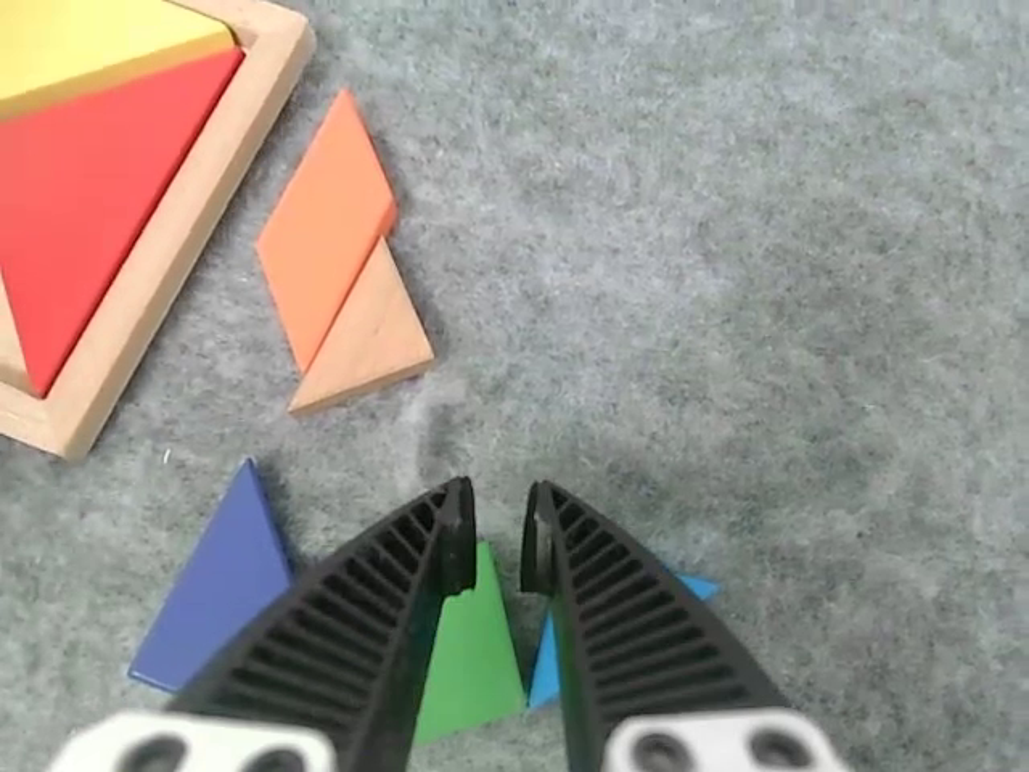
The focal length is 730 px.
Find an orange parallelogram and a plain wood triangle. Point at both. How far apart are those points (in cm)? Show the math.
Orange parallelogram: at (330, 225), depth ≈ 18.2 cm
Plain wood triangle: at (373, 346), depth ≈ 17.4 cm
Gap in the image plane ≈ 3.3 cm
Depth gap = 18.2 − 17.4 = 0.8 cm
Straight-line distance = √(gap in the image plane² + depth gap²) = √(3.3² + 0.8²) = 3.4 cm
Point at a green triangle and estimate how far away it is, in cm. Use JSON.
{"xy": [475, 660], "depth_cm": 15.7}
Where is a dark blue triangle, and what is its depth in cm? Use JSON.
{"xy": [216, 589], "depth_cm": 15.6}
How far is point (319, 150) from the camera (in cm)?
18.8
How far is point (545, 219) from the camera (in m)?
0.20
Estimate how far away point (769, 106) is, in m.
0.21
